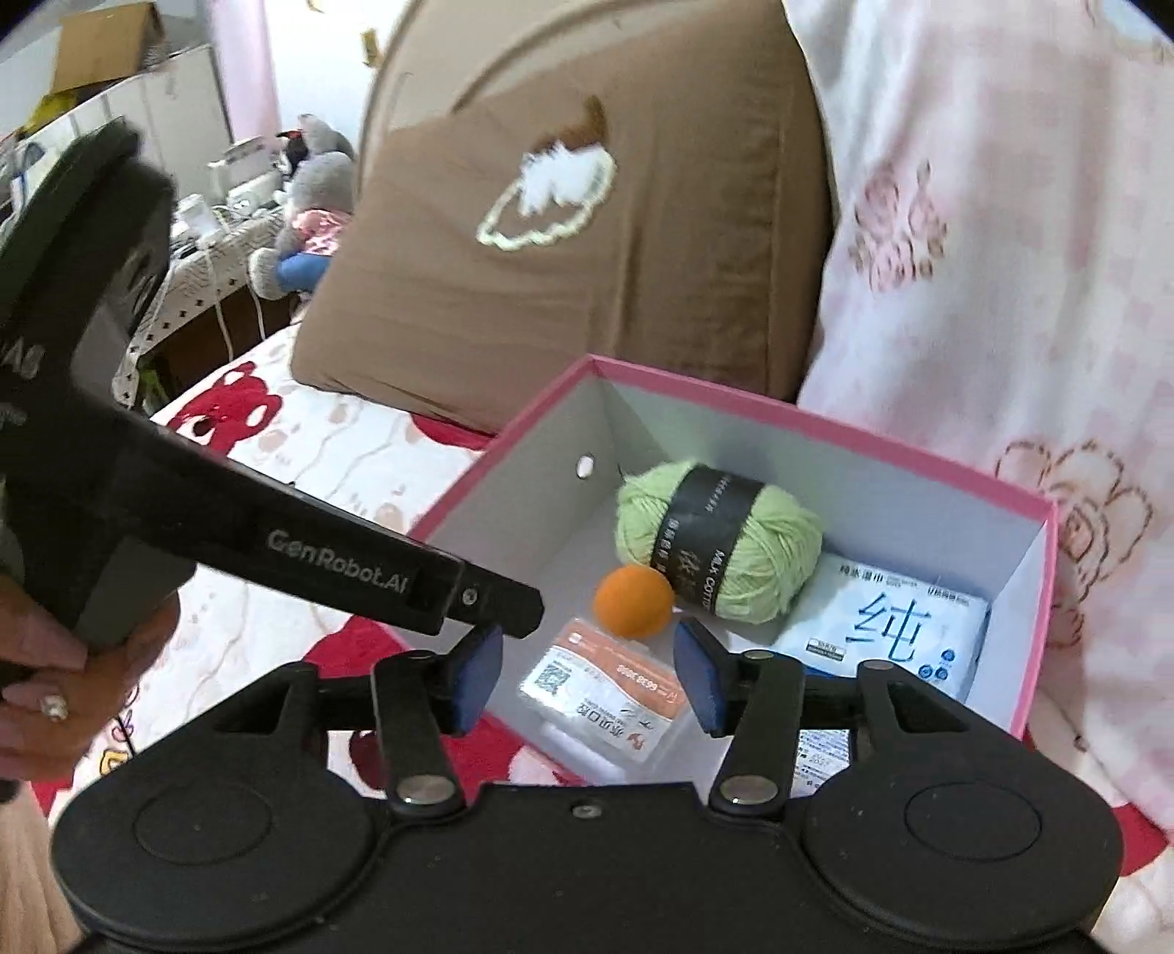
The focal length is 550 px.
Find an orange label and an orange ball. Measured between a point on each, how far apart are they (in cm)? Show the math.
Orange label: at (608, 706), depth ~ 25.7 cm
Orange ball: at (635, 596), depth ~ 28.2 cm
Difference across the image ~ 5.3 cm
Depth difference = 28.2 - 25.7 = 2.5 cm
Total distance = sqrt(difference across the image**2 + depth difference**2) = sqrt(5.3**2 + 2.5**2) = 5.9 cm
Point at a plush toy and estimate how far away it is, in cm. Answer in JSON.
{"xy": [308, 212], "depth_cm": 92.4}
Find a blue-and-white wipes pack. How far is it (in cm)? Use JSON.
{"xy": [896, 623], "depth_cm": 25.4}
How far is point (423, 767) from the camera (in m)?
0.06
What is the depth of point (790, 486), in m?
0.29
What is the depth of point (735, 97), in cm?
25.1
